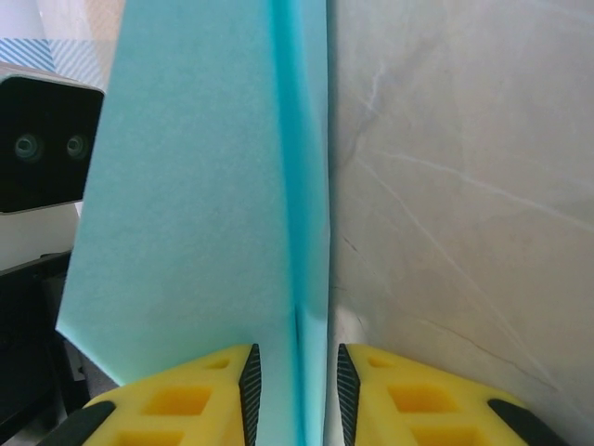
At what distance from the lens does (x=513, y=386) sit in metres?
0.063

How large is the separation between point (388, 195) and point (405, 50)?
0.089ft

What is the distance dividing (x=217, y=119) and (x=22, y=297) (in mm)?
86

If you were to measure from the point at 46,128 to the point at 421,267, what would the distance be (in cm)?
12.0

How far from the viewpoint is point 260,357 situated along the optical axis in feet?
0.330

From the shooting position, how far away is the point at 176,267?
89mm

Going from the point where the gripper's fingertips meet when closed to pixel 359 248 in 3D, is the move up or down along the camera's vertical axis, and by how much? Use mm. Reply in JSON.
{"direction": "up", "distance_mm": 29}

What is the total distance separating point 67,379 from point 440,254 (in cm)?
12.5

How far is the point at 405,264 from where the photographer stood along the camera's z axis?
7.7 cm

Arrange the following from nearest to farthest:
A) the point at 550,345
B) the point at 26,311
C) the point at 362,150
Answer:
1. the point at 550,345
2. the point at 362,150
3. the point at 26,311

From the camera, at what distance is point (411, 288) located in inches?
3.03

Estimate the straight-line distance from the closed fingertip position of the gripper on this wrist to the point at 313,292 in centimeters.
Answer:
1.8

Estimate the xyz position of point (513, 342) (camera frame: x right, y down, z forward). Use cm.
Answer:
(3.7, 2.0, 6.1)

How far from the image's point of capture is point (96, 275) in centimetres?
8.5

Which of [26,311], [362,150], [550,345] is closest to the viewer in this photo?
[550,345]

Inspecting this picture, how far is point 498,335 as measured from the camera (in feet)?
0.206

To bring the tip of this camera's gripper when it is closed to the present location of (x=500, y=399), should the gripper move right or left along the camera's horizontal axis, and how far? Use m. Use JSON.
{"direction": "right", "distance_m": 0.035}

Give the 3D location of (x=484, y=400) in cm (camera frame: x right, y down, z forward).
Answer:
(3.3, 3.0, 6.2)

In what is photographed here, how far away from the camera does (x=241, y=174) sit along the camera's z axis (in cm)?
8.8

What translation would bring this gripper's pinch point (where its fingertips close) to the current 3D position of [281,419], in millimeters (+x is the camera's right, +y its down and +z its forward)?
(-5, 24, 17)

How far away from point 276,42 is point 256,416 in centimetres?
9.0

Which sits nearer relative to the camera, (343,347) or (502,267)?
(502,267)

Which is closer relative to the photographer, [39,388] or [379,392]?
[379,392]

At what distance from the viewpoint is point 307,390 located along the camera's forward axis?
111 millimetres

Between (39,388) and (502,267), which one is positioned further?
(39,388)

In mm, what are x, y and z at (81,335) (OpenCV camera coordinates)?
(-51, 27, 88)

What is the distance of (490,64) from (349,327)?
70 millimetres
